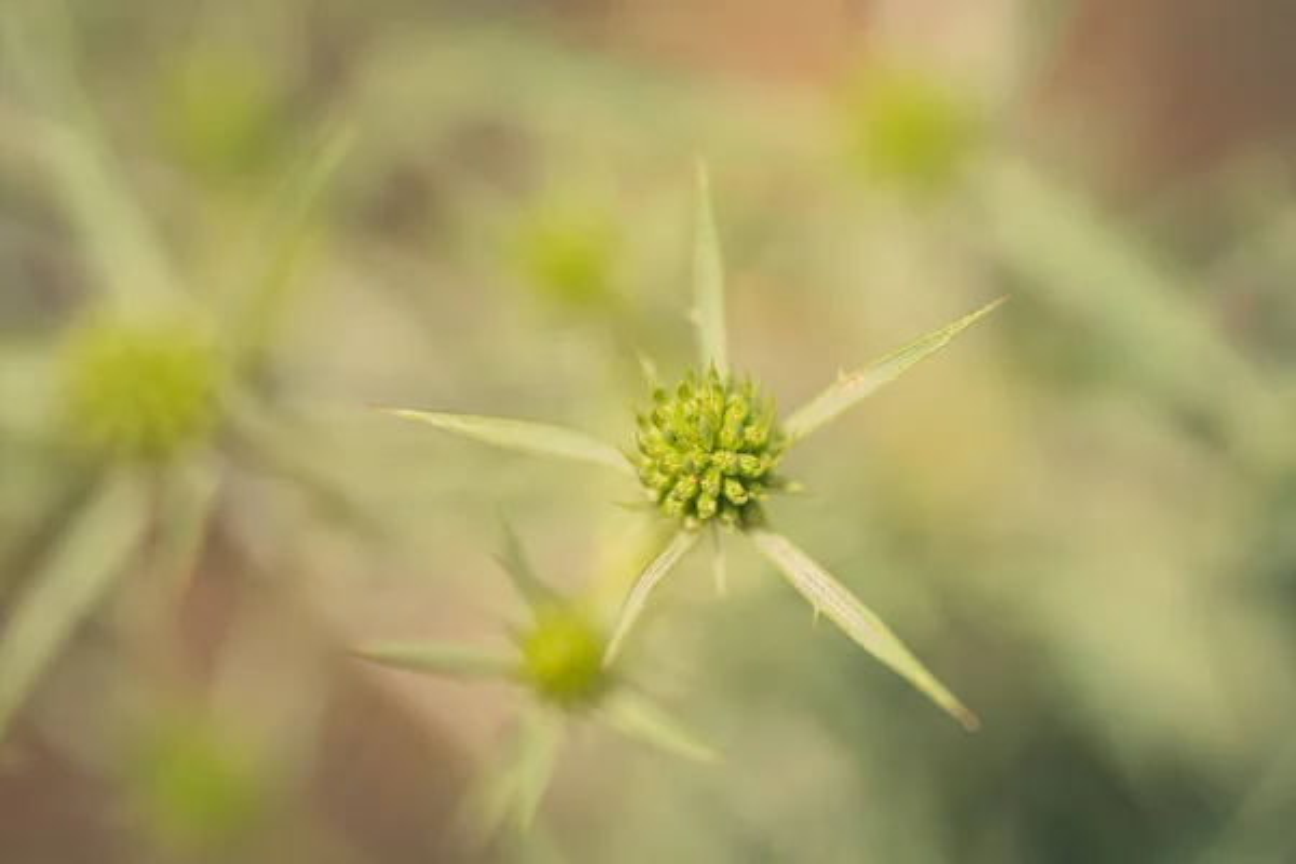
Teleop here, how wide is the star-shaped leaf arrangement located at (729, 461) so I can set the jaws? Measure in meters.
0.041m.
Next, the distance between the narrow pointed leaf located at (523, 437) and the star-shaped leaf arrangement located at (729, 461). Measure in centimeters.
1.4cm.
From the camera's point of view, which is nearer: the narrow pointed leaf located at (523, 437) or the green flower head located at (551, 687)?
The narrow pointed leaf.
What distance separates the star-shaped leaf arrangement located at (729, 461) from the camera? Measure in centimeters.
13.8cm.
